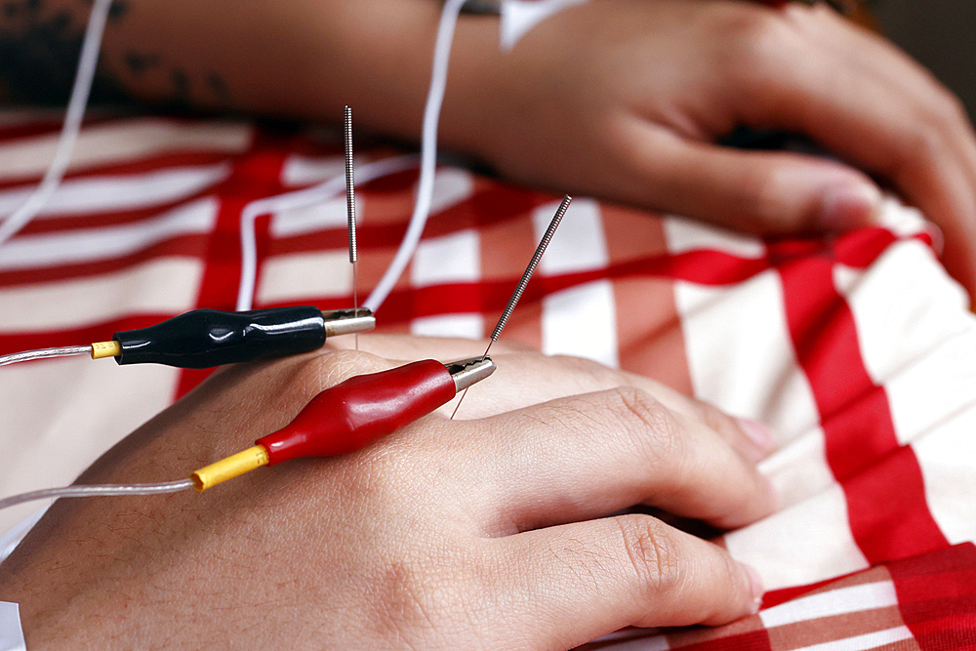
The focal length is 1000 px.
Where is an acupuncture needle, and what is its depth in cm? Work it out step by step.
Pixel: (352, 218)
Edges: (346, 106), (356, 348)
Size in pixels = √((356 − 346)² + (348 − 106)²) = 242 px
Real size ≈ 4.2 cm
Distance from the camera = focal length × real size ÷ size in pixels = 1000 × 4.2 ÷ 242 = 17.4 cm
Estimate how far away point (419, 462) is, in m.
0.163
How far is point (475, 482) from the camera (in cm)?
16.5
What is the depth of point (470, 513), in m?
0.163
